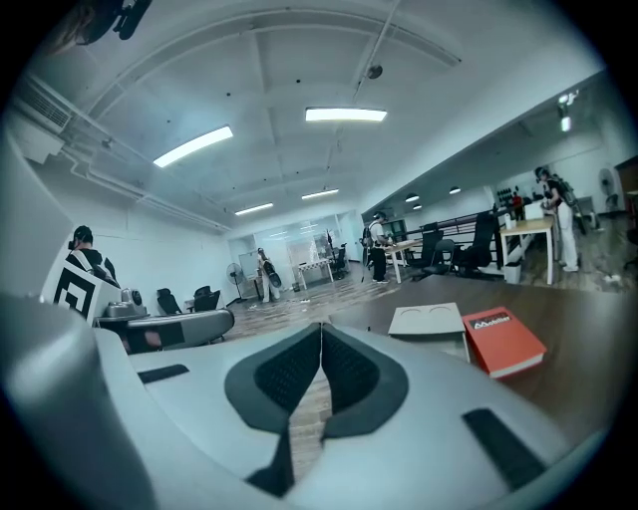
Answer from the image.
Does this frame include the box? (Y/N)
Y.
